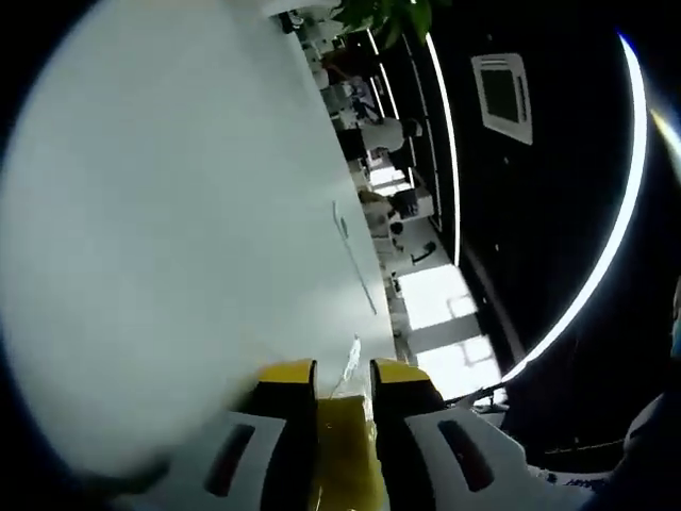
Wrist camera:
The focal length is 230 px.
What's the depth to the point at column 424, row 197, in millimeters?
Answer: 6547 mm
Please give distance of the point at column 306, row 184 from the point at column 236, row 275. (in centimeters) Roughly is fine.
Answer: 18 cm
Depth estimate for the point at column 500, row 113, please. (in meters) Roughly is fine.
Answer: 1.68 m
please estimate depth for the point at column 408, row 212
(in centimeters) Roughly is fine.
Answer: 387 cm
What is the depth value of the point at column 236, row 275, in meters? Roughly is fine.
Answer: 0.10 m
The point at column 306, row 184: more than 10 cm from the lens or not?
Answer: yes
